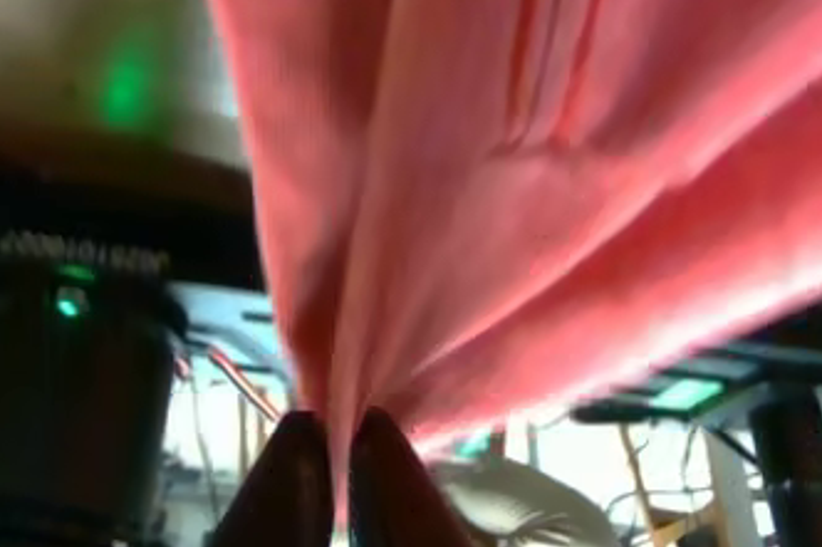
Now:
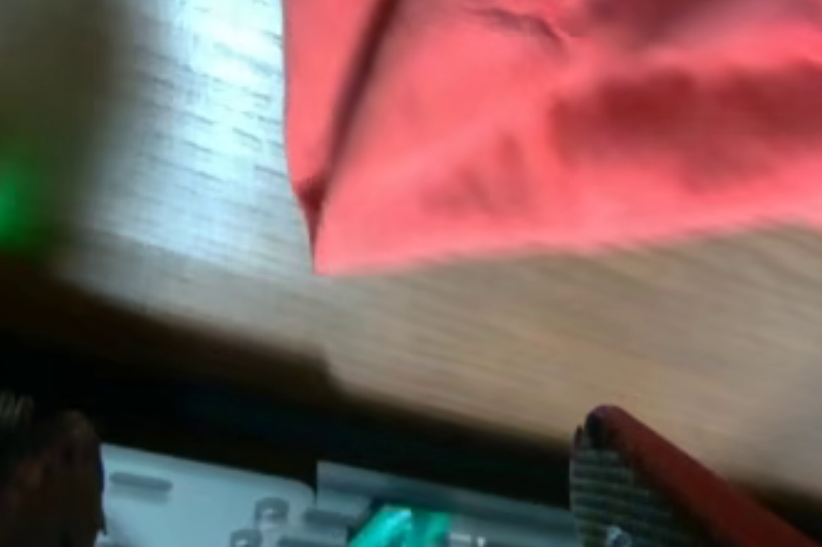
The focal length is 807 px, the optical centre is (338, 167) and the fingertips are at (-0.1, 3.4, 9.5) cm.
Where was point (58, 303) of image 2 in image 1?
[181, 172]
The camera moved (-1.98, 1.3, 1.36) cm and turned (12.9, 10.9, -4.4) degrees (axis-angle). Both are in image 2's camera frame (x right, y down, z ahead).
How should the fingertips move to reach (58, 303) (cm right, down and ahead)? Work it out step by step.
Same point in image 1: (181, 172)
Lens distortion: small
Corrected for the turn = (181, 172) rotated by (-12.9, -10.9, 4.4) degrees = (-1, 344)
Shift in x = -1 - 58 = -59 px
Pixels from centre = -1 - 338 = -339 px
Depth = (focal length · move right - pixels from centre · move ahead) / shift = (807 · (-1.98) - (-339) · 1.36) / (-59) = (-1597.86 - (-461.04)) / (-59) = -1136.82 / (-59) = 19.3 cm
Right of the camera = (x - centre x) · depth / focal length = (58 - 338) · 19.3 / 807 = -6.7 cm
Down from the camera = (y - centre y) · depth / focal length = (303 - 167) · 19.3 / 807 = 3.3 cm
From the fingertips = (right, down, depth) - fingertips = (-6.7, 3.3, 19.3) - (-0.1, 3.4, 9.5) = (-6.6, -0.1, 9.8) cm
Between the fingers? no
